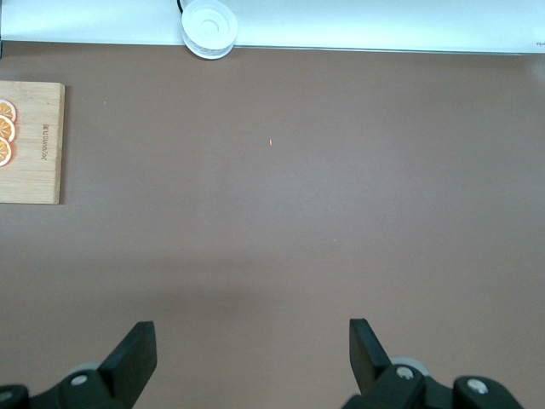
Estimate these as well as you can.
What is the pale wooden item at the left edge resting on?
the brown surface

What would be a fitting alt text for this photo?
Two black robot gripper fingers reach over a mostly empty brown surface with a board printed with orange slices and a clear white container near the edges.

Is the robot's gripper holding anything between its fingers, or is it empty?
It is empty

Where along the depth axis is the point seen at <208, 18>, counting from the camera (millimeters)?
In this image, the depth of the point seen at <208, 18> is roughly 613 millimetres.

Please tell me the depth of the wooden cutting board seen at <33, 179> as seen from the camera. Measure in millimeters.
The camera is separated from the wooden cutting board seen at <33, 179> by 622 millimetres.

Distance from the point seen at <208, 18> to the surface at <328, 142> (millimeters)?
The distance of the surface at <328, 142> from the point seen at <208, 18> is about 326 millimetres.

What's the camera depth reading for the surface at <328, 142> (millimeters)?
The surface at <328, 142> appears at a camera distance of 652 millimetres.

